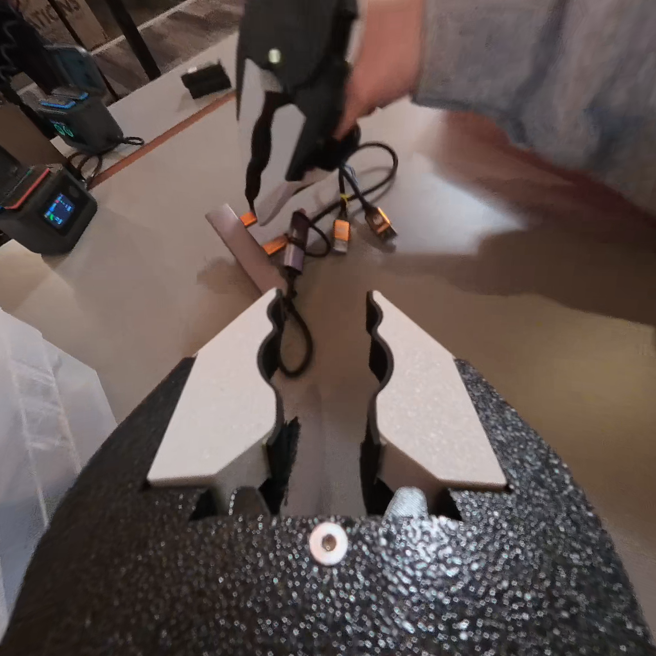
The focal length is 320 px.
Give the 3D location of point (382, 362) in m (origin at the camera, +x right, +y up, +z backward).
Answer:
(0.017, -0.011, -0.102)

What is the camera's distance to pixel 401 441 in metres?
0.07

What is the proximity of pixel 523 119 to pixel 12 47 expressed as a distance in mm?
1661

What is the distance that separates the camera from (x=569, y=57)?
0.527 feet

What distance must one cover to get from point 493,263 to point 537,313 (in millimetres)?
47

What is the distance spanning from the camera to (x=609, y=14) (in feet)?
0.48

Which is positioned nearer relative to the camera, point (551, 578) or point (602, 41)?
point (551, 578)

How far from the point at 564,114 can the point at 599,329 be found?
4.99 inches

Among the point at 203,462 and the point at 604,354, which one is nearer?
the point at 203,462

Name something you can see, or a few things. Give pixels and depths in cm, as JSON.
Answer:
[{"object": "plug", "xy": [249, 218], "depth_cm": 26.1}, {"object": "white plastic bag", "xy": [10, 396], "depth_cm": 14.0}, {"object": "grey connector", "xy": [295, 250], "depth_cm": 23.8}]

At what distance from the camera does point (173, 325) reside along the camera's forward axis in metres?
0.25

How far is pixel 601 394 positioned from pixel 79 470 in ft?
0.90

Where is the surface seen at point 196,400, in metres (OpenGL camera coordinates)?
(-0.033, -0.018, -0.079)

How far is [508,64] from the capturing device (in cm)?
17.4

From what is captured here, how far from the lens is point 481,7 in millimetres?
162

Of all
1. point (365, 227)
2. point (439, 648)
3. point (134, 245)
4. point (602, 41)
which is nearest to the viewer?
point (439, 648)

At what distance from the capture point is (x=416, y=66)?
0.603 ft

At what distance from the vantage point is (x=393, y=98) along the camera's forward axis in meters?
0.20
